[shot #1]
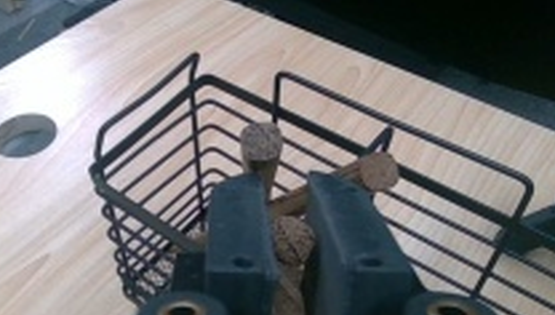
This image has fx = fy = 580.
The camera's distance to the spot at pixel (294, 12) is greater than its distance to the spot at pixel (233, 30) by 982 mm.
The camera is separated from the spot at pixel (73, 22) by 1623 mm.
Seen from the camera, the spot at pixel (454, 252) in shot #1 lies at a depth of 386 mm.
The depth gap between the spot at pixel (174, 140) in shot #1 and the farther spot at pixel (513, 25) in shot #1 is 737 mm.
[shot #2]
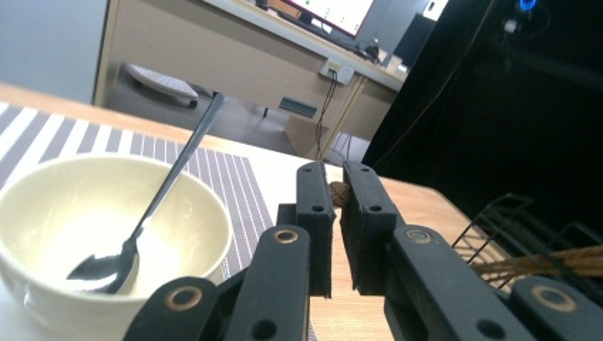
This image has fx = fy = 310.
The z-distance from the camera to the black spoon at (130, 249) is 197 mm.
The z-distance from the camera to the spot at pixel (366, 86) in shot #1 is 497 mm.
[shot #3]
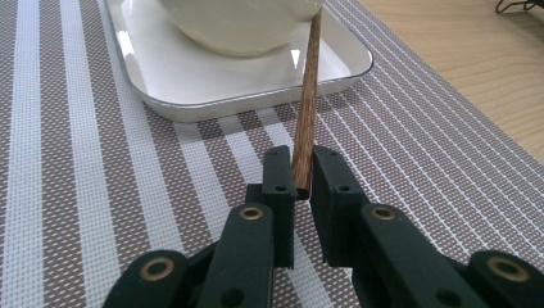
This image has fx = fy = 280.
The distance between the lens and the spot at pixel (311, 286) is 114 mm.
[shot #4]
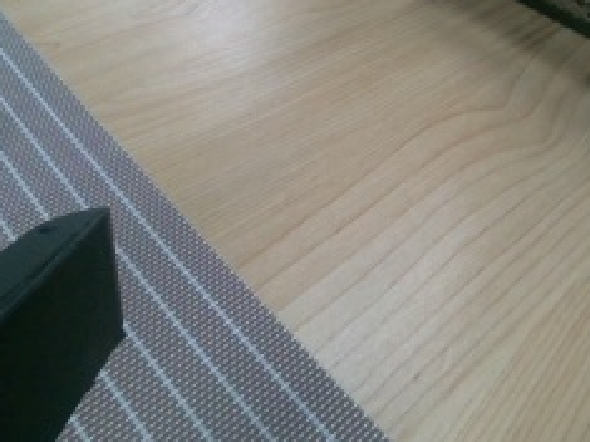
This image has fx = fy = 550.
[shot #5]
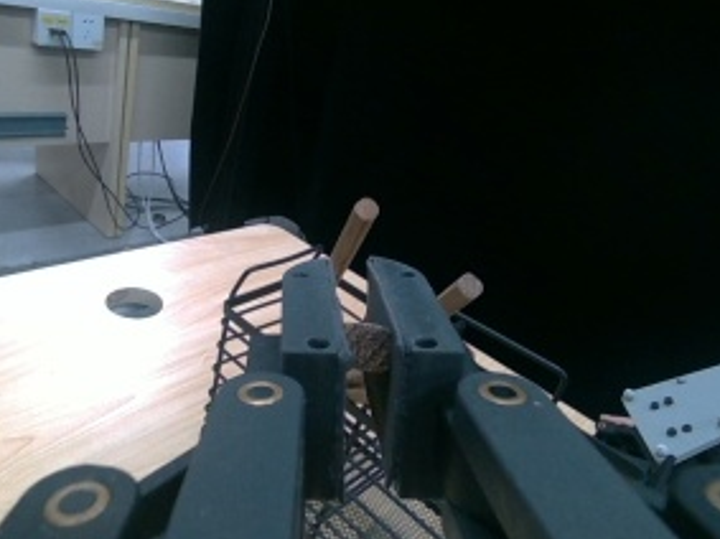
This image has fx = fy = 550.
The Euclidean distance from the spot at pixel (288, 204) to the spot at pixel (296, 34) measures 509 mm.
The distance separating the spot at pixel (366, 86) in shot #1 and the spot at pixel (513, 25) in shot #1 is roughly 804 mm.
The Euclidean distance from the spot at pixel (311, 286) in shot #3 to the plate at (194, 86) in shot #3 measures 123 mm.
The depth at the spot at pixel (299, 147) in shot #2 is 2109 mm.
